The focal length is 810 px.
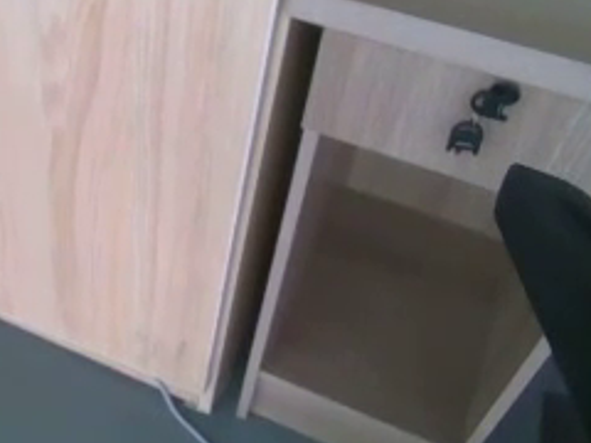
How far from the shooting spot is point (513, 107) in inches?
24.76

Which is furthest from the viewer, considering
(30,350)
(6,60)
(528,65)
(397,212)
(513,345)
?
(397,212)

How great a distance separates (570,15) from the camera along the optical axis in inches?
24.48

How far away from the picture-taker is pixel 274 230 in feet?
2.84

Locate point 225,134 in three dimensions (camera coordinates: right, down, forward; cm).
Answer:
(-6.2, -7.4, 70.0)

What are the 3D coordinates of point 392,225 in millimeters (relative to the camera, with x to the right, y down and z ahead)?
(121, 6, 1141)

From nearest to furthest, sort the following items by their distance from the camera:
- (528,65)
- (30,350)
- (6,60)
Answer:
1. (528,65)
2. (6,60)
3. (30,350)

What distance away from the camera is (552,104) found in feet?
2.04

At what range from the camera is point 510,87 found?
615 mm

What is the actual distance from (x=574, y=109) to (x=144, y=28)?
12.57 inches

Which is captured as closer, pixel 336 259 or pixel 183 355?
pixel 183 355

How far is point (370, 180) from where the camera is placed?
1147mm

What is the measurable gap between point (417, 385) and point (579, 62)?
0.51 m

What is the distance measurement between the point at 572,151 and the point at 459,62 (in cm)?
11.2

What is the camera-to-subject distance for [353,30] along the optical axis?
604 millimetres

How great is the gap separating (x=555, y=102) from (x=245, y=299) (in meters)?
0.39

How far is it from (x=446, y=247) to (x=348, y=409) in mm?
279

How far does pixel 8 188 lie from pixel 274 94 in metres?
0.33

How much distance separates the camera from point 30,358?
1019 mm

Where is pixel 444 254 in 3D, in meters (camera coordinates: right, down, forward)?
(0.184, 0.044, 1.126)

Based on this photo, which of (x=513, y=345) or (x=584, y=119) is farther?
(x=513, y=345)

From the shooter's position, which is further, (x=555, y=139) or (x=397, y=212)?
(x=397, y=212)

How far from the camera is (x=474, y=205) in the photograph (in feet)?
3.71
